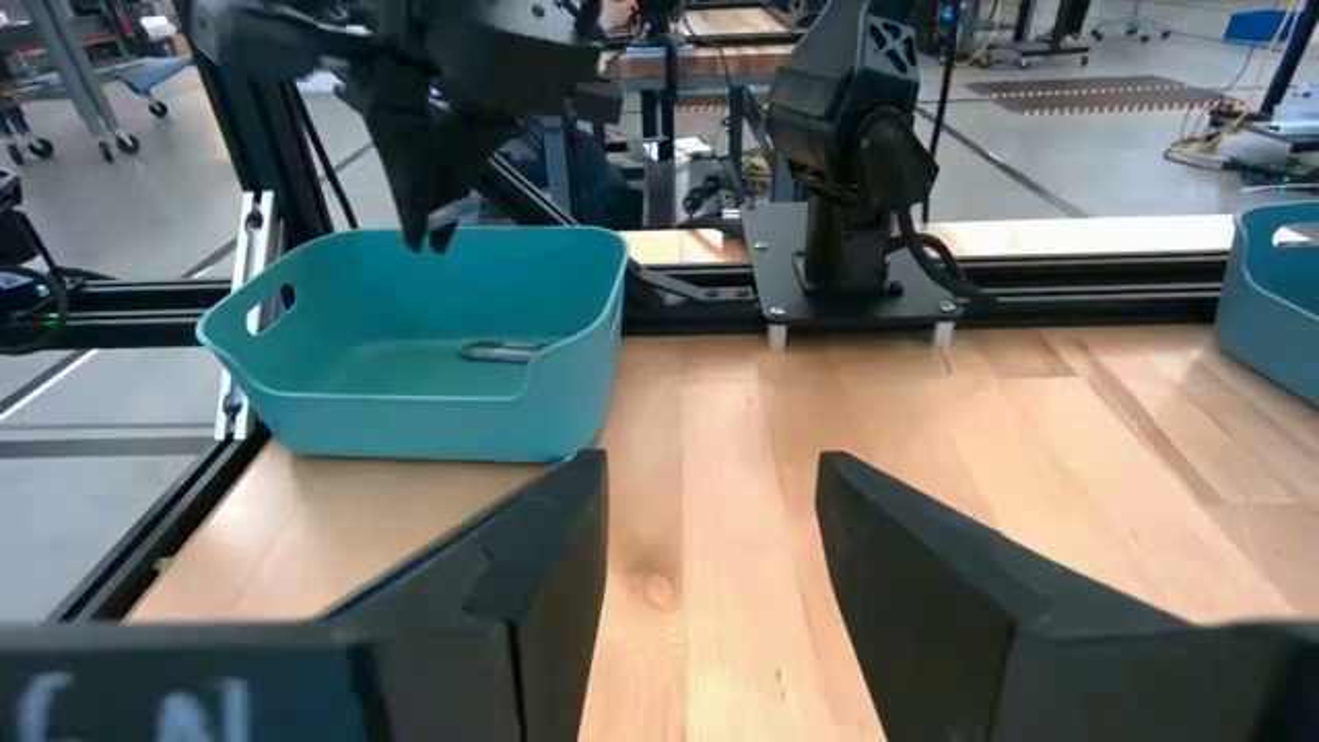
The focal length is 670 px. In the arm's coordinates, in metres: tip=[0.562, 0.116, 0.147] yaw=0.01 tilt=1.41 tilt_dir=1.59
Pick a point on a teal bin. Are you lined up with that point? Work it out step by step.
Teal bin: at (1266, 322)
Going straight down, the gripper lands: below the image
Offset right in the image ≈ 0.319 m
Offset up in the image ≈ 0.246 m
Image right, in the arm's axes = (cos(yaw), sin(yaw)) = (cos(0.01), sin(0.01)) = (1.000, 0.010)
Image up, in the arm's axes = (-sin(yaw), cos(yaw)) = (-0.010, 1.000)
Move = offset right · image right + offset up · image up = 0.319 · (1.000, 0.010) + 0.246 · (-0.010, 1.000) = (0.317, 0.249) m
Target = tip + move = (0.562, 0.116) + (0.317, 0.249) = (0.879, 0.365) m
Length of the move = √(0.317² + 0.249²) = 0.403 m
Lined up (within 0.02 m)? 0.403 ≥ 0.02, so no
